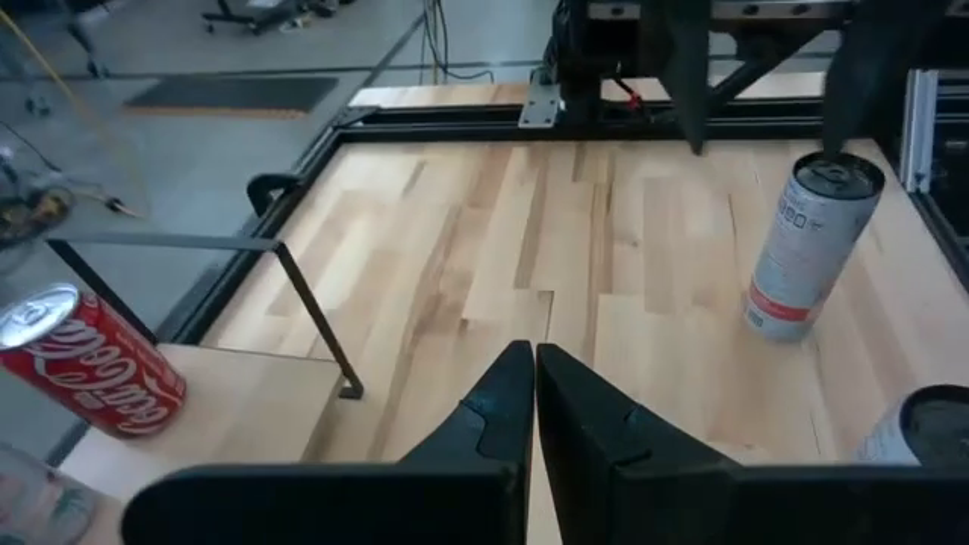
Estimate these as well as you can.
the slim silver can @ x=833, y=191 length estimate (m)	0.158
